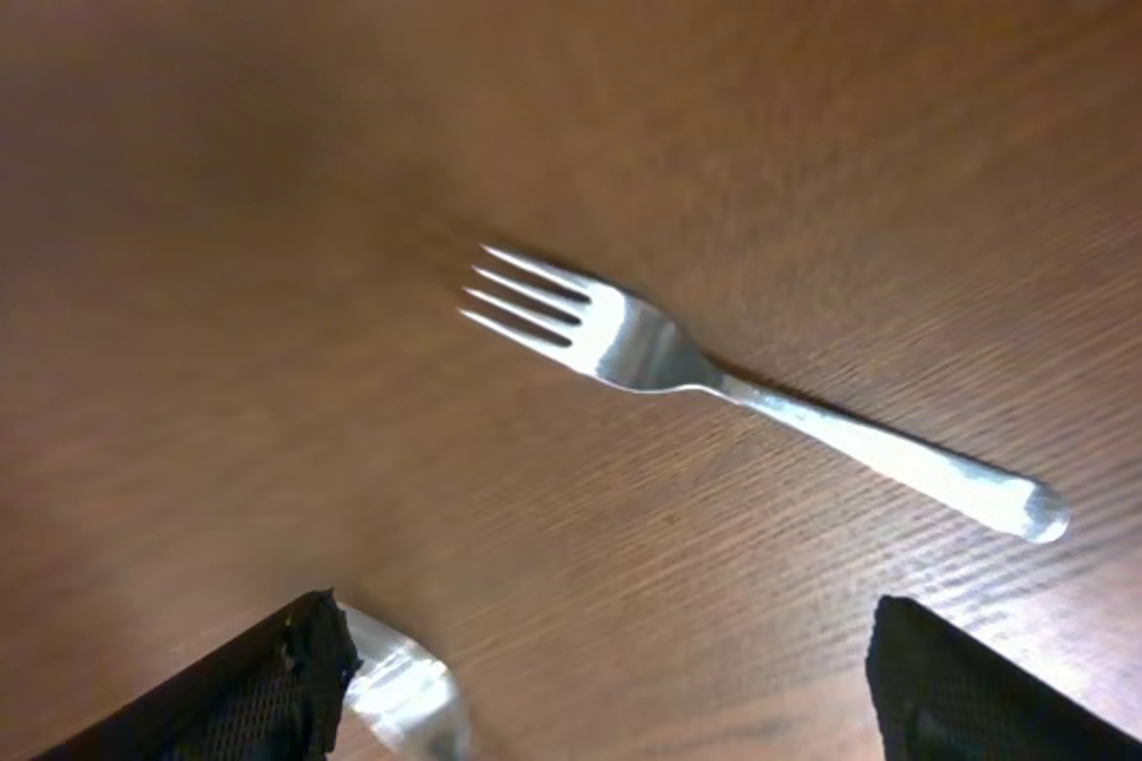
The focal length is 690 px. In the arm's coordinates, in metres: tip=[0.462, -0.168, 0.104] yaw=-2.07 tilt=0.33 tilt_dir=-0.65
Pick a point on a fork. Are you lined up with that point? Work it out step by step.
Fork: pixel (622, 345)
Spot straight below the gripper: (582, 455)
Gap right in the image ≈ 0.011 m
Gap up in the image ≈ 0.034 m
Image right, in the arm's axes = (cos(yaw), sin(yaw)) = (cos(-2.07), sin(-2.07)) = (-0.479, -0.878)
Image up, in the arm's axes = (-sin(yaw), cos(yaw)) = (0.878, -0.479)
Move = gap right × image right + gap up × image up = 0.011 × (-0.479, -0.878) + 0.034 × (0.878, -0.479) = (0.025, -0.026) m
Target = tip + move = (0.462, -0.168) + (0.025, -0.026) = (0.487, -0.194) m
Length of the move = √(0.025² + (-0.026)²) = 0.036 m
Lined up (within 0.02 m)? 0.036 ≥ 0.02, so no
